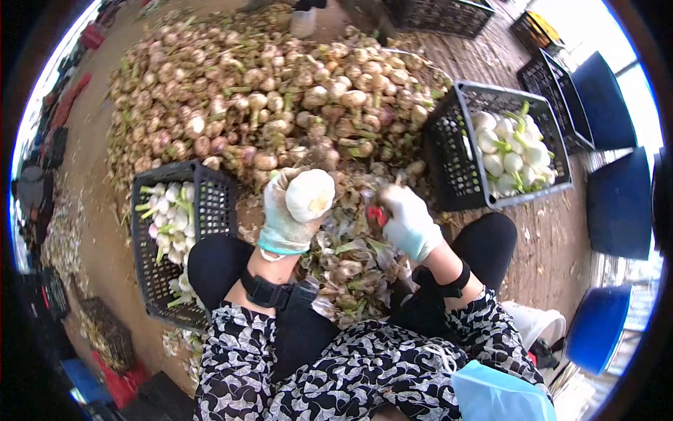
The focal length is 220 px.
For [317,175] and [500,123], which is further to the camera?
[500,123]

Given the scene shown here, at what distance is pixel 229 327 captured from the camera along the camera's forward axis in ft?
0.714

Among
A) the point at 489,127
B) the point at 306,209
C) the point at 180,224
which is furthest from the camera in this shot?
the point at 180,224

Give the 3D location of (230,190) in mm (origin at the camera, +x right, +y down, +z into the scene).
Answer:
(-344, -37, 619)

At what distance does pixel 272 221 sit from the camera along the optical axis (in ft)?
0.821

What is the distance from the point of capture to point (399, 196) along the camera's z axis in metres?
0.312

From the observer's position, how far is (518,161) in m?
0.401

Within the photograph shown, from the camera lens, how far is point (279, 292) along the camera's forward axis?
0.257m

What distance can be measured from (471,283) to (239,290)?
32.4 centimetres

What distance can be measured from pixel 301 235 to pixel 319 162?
99 mm

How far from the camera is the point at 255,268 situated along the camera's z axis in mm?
245

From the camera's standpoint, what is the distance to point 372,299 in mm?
555

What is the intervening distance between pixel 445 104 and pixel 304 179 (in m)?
0.454

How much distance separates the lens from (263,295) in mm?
238

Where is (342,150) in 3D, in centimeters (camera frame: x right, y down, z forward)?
(0.9, -15.8, 64.8)

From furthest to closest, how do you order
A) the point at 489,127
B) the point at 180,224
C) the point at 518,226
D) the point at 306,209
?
the point at 518,226 > the point at 180,224 > the point at 489,127 > the point at 306,209

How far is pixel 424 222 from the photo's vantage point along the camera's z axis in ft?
0.954

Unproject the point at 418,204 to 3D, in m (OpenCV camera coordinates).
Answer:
(0.120, 0.004, 0.314)

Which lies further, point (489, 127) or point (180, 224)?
point (180, 224)

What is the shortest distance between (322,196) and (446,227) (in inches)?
19.36

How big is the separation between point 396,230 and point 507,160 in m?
0.399

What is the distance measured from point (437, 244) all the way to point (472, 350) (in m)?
0.179

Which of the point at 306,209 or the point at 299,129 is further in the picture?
the point at 299,129
